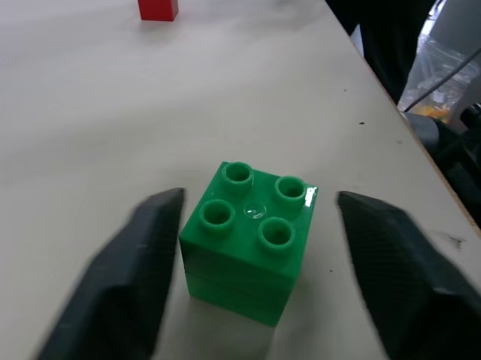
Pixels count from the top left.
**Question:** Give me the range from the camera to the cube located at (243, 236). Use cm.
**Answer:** It's 8.5 cm away.

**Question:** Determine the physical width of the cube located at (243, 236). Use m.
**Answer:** About 0.034 m across.

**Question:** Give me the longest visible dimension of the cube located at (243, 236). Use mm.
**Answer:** 49 mm, roughly.

